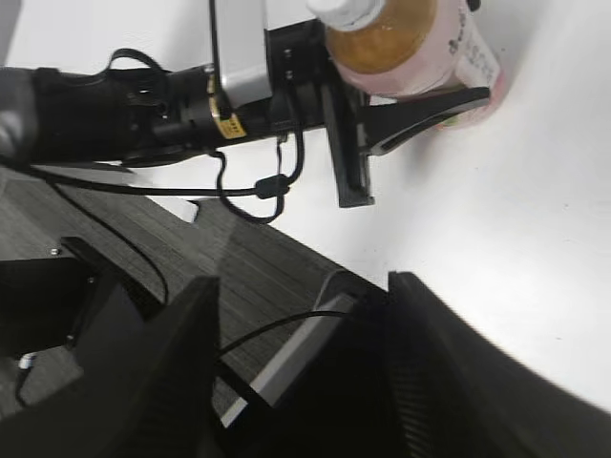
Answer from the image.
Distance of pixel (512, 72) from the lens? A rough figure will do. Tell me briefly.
Measured from the camera, pixel (512, 72) is 0.35 m away.
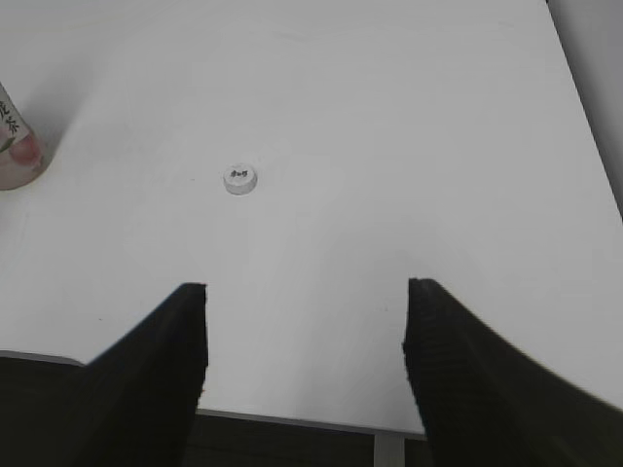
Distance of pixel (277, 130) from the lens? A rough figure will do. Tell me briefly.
Measured from the camera, pixel (277, 130) is 0.50 m away.
